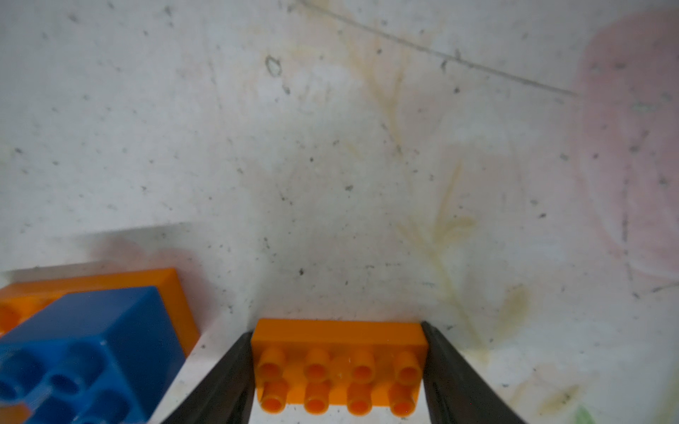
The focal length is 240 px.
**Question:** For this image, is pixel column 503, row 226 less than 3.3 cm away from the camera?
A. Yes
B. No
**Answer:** B

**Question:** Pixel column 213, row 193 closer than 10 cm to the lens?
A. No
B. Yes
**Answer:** B

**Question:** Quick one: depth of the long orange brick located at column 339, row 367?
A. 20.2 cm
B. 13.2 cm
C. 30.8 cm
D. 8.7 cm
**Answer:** D

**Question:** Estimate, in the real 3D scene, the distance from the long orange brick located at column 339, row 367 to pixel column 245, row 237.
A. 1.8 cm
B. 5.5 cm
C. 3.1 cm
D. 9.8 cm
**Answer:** B

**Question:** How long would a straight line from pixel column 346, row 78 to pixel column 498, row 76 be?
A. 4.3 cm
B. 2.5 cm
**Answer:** A

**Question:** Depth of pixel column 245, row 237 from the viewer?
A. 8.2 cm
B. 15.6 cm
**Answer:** A

